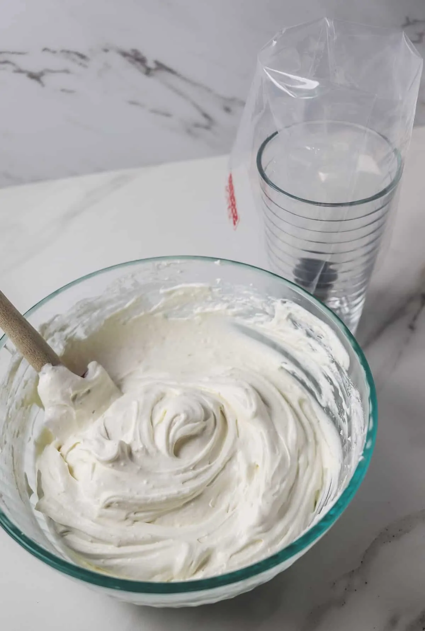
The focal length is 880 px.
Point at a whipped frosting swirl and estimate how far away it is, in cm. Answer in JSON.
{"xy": [182, 449], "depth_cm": 51.8}
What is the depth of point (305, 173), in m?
0.56
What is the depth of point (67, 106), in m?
0.67
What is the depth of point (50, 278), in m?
0.66
